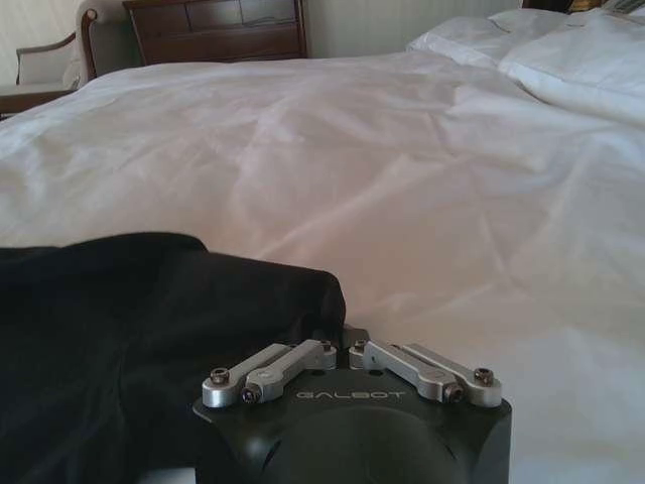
(1) How much further away from here is pixel <241, 190> than pixel <133, 286>?
[1] 32.2 cm [2] 15.4 cm
Solution: [2]
(2) I want to know how far pixel <68, 79> is from the camera.
[1] 277.7 cm [2] 513.6 cm
Solution: [1]
(3) How far from the camera would you say pixel <427, 15> is?
[1] 131.2 cm [2] 195.2 cm [3] 88.2 cm [4] 290.5 cm
Solution: [4]
